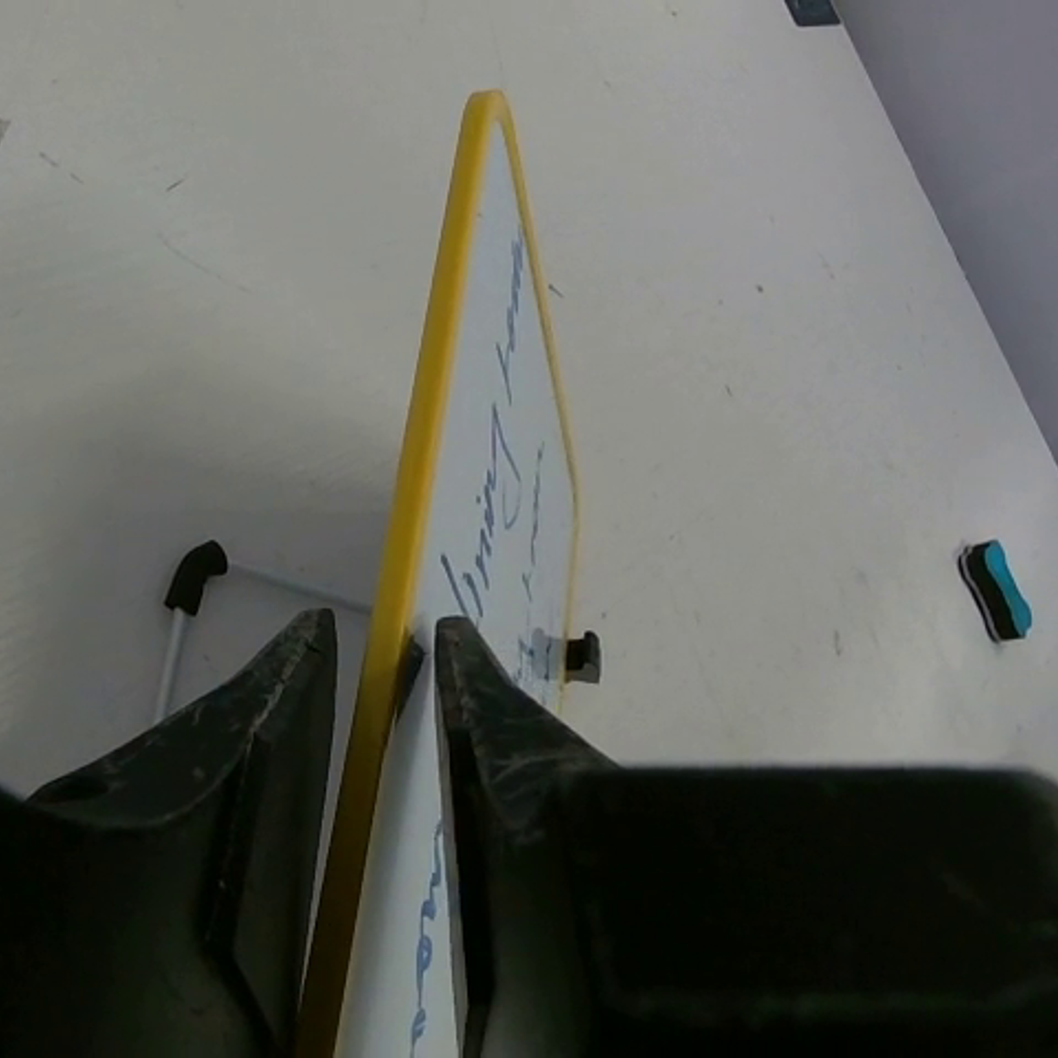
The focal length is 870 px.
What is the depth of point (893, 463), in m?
0.614
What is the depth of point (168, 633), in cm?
27.3
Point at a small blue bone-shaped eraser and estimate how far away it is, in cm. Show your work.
Position in the image: (984, 563)
Edge pixels: (975, 546), (1017, 638)
Apparent size = √((1017 − 975)² + (638 − 546)²) = 101 px
Physical size ≈ 7.4 cm
Distance from the camera = focal length × physical size ÷ apparent size = 870 × 7.4 ÷ 101 = 63.7 cm
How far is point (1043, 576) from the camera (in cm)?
73.2
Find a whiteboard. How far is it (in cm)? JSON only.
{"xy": [479, 545], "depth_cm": 18.8}
